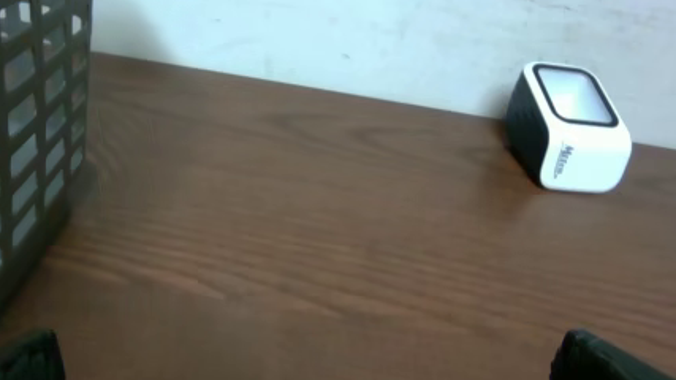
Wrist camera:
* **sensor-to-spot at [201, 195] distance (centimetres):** 39.5
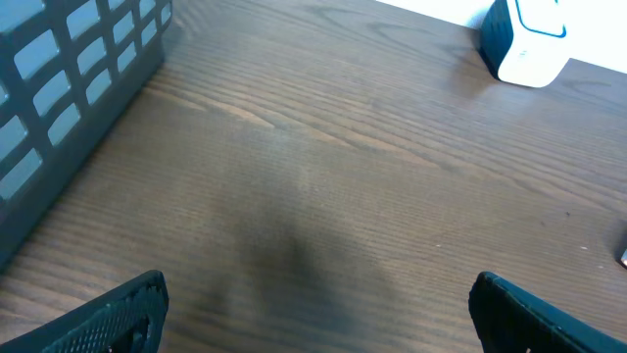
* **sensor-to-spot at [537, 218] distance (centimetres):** 28.6
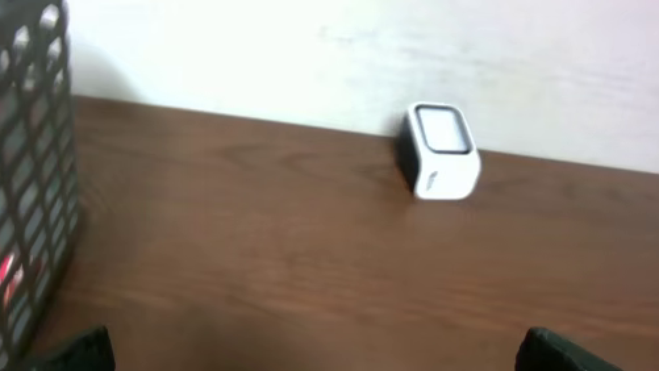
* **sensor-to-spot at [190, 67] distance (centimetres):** 60.0
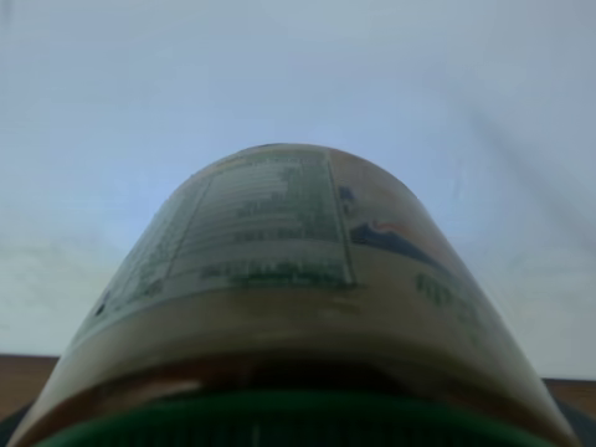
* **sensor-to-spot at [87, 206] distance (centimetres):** 21.9
